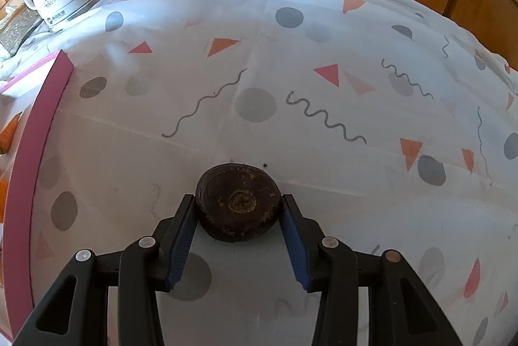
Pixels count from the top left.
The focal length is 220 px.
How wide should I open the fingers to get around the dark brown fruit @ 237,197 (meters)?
About 0.043 m across.

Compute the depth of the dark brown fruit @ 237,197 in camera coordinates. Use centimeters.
It's about 10.8 cm away.

